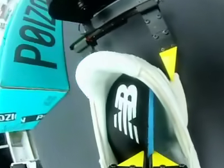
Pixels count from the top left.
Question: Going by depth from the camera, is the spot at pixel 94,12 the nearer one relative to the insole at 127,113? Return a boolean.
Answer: False

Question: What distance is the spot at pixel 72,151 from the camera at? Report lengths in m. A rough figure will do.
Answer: The depth is 0.27 m.

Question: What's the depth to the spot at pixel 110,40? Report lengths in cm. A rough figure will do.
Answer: The camera is 24 cm from the spot at pixel 110,40.

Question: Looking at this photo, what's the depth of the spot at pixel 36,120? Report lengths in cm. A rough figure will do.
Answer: Estimated at 36 cm.

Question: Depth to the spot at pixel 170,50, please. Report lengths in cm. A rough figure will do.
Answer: Roughly 13 cm.

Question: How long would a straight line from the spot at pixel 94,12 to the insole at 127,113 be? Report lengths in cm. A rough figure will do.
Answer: About 12 cm apart.

